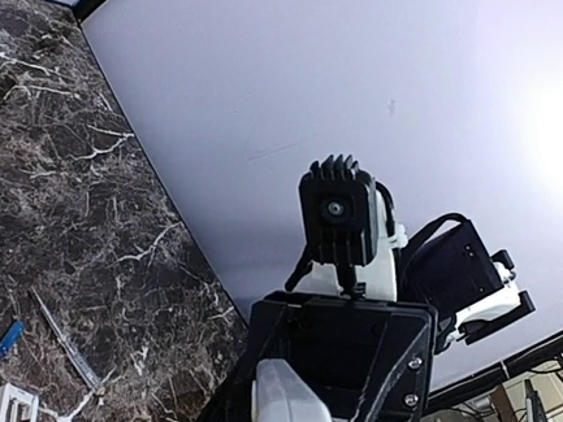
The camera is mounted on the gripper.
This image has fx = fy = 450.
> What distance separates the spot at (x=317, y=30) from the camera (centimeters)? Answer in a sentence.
The range from the camera to the spot at (x=317, y=30) is 71.1 cm.
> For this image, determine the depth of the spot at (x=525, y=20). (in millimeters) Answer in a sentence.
The distance from the camera to the spot at (x=525, y=20) is 617 mm.
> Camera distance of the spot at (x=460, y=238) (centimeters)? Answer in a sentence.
Looking through the camera, the spot at (x=460, y=238) is about 28.8 cm away.
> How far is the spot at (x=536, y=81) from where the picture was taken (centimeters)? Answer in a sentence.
The depth of the spot at (x=536, y=81) is 63.1 cm.
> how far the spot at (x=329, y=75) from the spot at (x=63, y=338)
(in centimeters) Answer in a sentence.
The spot at (x=63, y=338) lies at a distance from the spot at (x=329, y=75) of about 56.1 cm.
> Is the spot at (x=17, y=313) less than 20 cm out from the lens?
No.
